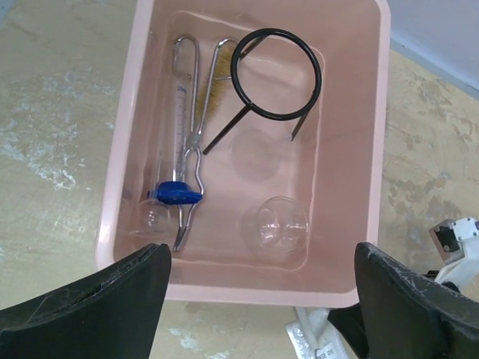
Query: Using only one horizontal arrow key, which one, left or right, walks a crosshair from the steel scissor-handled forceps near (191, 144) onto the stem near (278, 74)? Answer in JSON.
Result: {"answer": "right"}
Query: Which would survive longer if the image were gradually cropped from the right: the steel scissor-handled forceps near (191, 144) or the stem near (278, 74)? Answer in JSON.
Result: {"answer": "the steel scissor-handled forceps"}
